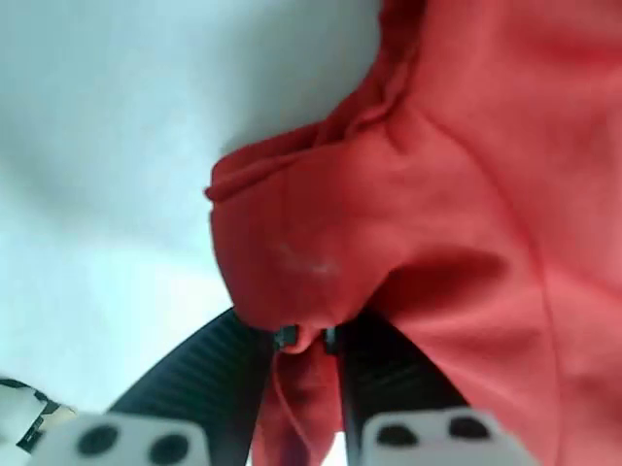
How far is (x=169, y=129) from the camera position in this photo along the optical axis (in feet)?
0.310

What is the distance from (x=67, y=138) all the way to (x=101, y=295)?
0.156 feet

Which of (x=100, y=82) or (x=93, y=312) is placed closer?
(x=100, y=82)

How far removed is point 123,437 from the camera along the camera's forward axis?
7.2 centimetres

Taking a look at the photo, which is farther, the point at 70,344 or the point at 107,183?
the point at 70,344

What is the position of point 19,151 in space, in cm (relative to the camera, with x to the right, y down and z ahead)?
(-7.2, -1.9, 10.4)

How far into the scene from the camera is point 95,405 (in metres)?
0.156

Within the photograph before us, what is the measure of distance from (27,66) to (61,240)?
46mm

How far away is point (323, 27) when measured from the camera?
0.080 meters

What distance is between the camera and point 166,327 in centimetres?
12.8

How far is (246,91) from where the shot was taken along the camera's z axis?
8.7 centimetres

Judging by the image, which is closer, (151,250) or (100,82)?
(100,82)

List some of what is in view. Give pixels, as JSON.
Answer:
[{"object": "red cloth", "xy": [466, 193]}]

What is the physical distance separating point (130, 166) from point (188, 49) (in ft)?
0.107

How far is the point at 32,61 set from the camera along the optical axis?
0.296 feet

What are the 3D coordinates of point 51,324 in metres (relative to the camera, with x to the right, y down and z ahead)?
(-0.083, 0.028, 0.137)

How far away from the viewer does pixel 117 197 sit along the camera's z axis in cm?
10.7

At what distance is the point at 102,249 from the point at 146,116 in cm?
4.2
